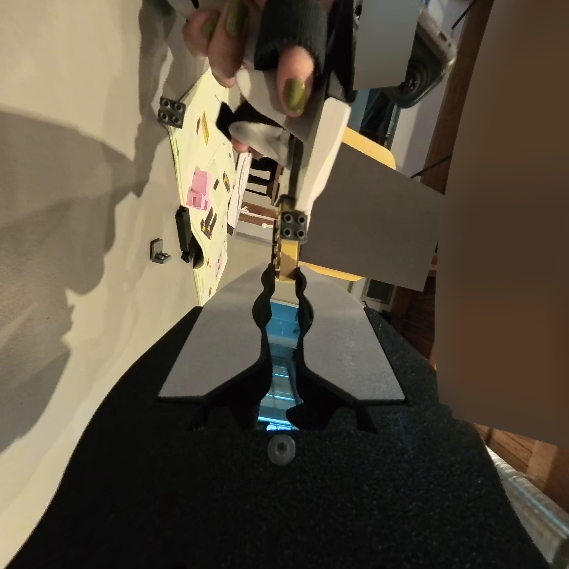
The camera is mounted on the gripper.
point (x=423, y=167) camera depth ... 403 centimeters
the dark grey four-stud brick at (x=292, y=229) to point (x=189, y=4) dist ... 13 centimeters
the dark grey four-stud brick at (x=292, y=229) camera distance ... 14 centimeters
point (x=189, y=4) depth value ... 13 centimeters
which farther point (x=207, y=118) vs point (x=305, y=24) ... Point (x=207, y=118)
